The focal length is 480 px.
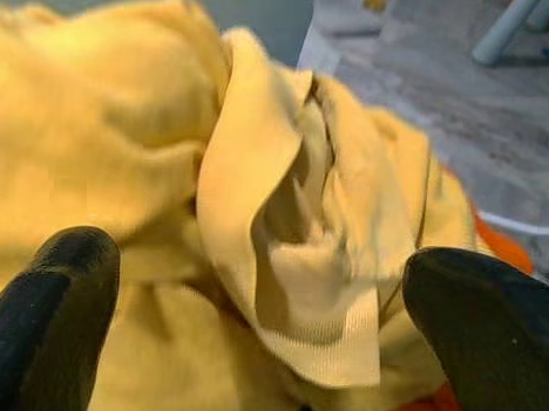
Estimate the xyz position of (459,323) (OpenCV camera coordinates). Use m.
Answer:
(0.033, 0.021, 0.086)

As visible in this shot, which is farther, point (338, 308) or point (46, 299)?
point (338, 308)

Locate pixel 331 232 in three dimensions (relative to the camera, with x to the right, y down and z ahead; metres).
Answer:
(0.024, 0.012, 0.206)

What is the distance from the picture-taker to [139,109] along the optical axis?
15.6cm

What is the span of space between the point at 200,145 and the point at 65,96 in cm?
5.0

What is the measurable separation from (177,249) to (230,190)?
2.8 centimetres

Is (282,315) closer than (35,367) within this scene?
No

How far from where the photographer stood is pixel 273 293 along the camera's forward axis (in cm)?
17.1

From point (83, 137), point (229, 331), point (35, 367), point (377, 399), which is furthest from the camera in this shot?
point (377, 399)

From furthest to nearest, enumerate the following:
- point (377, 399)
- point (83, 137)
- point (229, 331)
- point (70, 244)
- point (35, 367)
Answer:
point (377, 399) > point (229, 331) > point (83, 137) > point (70, 244) > point (35, 367)

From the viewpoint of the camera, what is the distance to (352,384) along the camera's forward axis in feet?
0.567

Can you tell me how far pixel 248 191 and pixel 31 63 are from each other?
84mm

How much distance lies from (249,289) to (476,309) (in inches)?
3.31

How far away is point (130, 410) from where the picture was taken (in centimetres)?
15.8

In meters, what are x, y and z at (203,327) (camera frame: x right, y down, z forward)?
(-0.026, 0.046, 0.175)

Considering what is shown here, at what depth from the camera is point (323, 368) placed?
6.92 inches

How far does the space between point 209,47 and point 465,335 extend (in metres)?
0.160

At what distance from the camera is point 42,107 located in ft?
0.480

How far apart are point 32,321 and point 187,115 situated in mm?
122

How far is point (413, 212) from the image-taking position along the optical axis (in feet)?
0.744

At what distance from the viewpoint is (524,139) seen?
1.352 metres

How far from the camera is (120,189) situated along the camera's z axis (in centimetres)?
14.8

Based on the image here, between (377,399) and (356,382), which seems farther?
(377,399)
